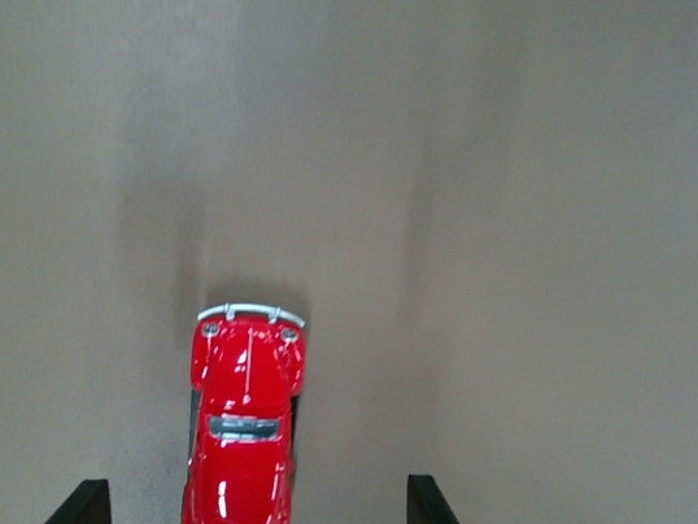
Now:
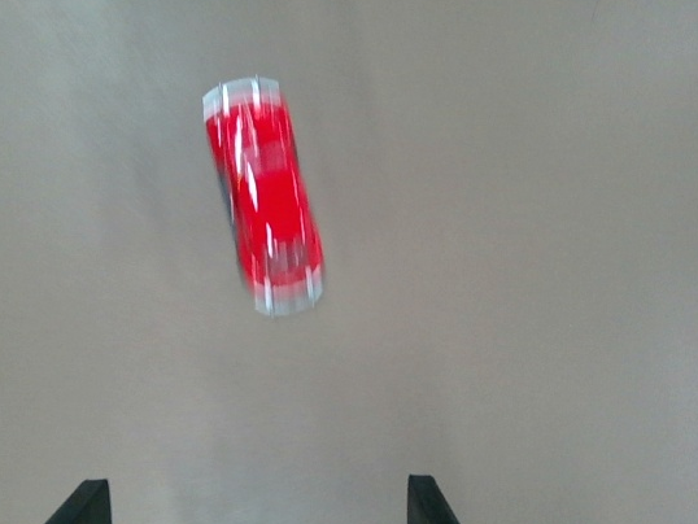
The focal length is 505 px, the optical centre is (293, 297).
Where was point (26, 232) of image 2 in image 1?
out of view
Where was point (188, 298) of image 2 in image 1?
out of view
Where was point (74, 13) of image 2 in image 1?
[92, 217]
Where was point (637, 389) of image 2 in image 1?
out of view
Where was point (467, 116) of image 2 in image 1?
[537, 453]
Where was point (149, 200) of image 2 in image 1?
[120, 460]
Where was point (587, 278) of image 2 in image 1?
out of view
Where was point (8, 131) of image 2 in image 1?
out of view
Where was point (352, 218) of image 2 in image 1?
out of view
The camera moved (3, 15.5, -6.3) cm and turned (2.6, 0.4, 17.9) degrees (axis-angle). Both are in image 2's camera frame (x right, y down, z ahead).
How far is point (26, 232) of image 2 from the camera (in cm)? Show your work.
In image 1: out of view, so can't triangulate
Estimated depth ≈ 27.0 cm
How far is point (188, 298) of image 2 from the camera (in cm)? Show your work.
In image 1: out of view, so can't triangulate
Estimated depth ≈ 28.4 cm
